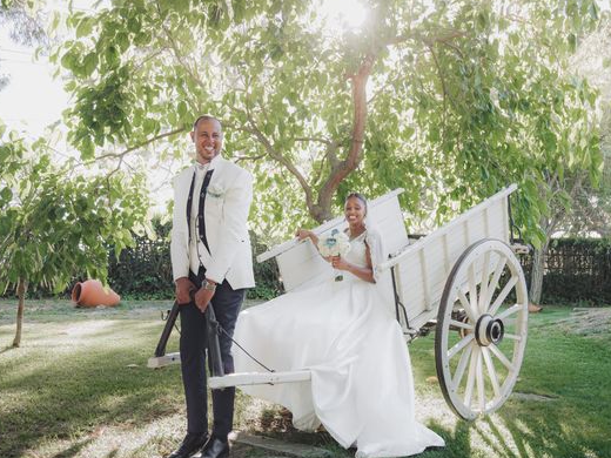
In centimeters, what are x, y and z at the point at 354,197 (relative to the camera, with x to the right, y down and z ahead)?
(33, -21, 472)

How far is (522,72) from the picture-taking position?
17.9ft

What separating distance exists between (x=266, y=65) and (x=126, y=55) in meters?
1.14

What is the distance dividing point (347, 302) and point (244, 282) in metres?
0.86

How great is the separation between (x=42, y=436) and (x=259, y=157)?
2869mm

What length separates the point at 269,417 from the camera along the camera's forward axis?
4765mm

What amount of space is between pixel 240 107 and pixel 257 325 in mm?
2338

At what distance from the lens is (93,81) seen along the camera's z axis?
16.9 feet

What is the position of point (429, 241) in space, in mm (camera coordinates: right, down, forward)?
(740, 74, 4172)

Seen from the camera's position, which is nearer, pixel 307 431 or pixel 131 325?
pixel 307 431

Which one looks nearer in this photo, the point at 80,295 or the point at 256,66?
the point at 256,66

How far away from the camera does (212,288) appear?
11.8 ft

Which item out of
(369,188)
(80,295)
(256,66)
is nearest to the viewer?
(256,66)

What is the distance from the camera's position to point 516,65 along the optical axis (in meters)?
5.57

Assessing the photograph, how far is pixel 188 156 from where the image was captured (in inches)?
263

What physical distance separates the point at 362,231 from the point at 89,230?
6.49ft

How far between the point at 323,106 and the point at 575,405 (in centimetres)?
336

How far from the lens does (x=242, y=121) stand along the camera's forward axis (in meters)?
5.41

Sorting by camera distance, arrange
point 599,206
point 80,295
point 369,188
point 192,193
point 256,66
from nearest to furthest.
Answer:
point 192,193, point 256,66, point 369,188, point 80,295, point 599,206

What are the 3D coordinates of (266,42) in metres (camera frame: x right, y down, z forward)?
(-0.24, -1.16, 4.39)

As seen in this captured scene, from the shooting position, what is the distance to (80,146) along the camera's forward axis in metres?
4.83

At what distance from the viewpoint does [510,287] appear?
16.2 ft

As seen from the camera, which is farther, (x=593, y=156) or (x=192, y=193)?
(x=593, y=156)
